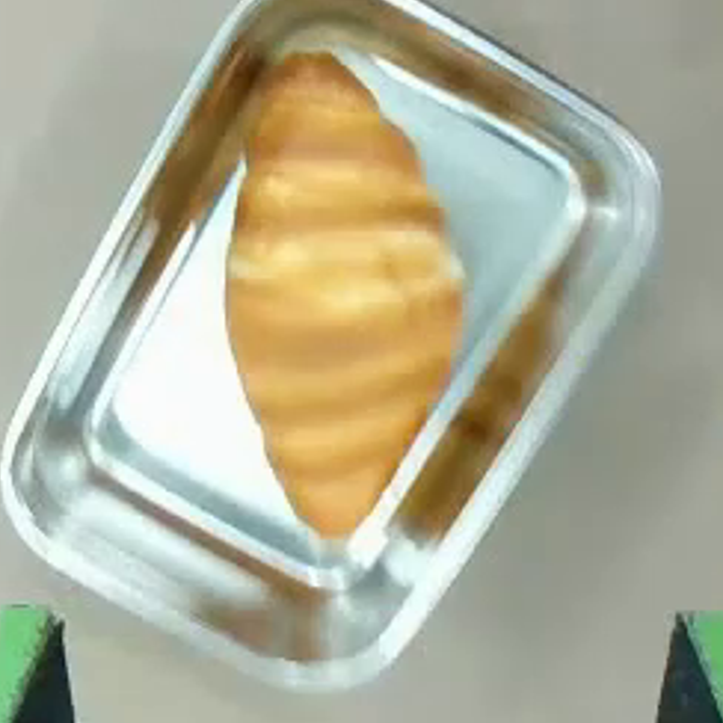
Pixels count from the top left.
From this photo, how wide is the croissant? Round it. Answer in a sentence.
From the image, the width of the croissant is estimated at 3 inches.

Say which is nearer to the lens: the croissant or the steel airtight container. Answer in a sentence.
From the camera's viewpoint, the closer of the croissant and the steel airtight container is the croissant.

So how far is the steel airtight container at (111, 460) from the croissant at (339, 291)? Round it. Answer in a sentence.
In the real scene, the steel airtight container and the croissant are separated by 4 inches, point to point.

